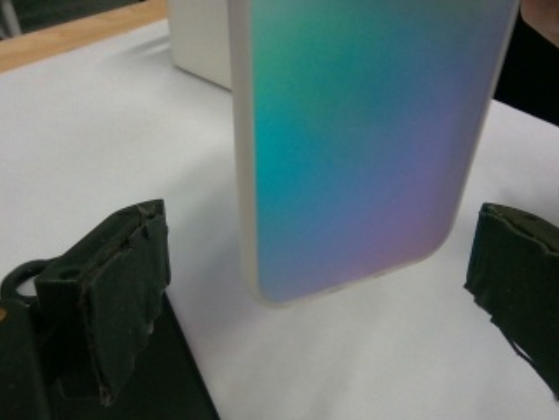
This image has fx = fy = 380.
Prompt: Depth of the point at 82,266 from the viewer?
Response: ~6.6 centimetres

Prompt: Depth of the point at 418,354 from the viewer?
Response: ~22.1 centimetres

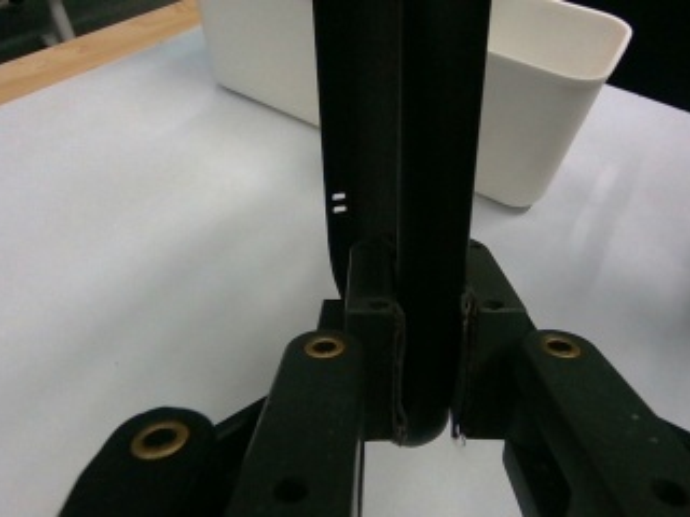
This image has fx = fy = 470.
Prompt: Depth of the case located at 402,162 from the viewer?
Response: ~7.0 centimetres

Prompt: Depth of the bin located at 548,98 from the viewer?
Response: ~22.9 centimetres

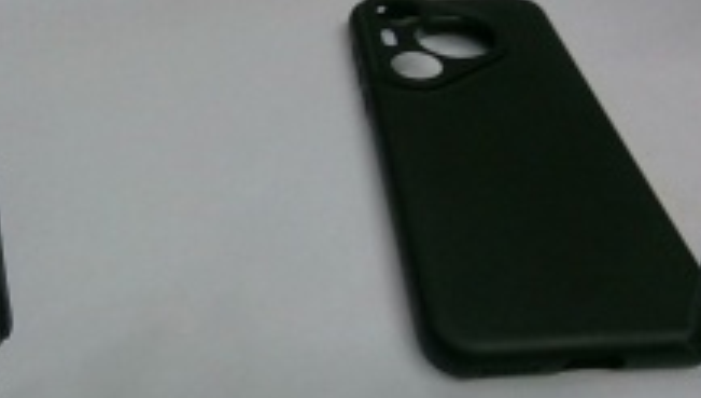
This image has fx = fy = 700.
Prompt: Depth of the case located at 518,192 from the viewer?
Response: ~20.7 centimetres

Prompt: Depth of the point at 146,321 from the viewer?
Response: ~17.7 centimetres

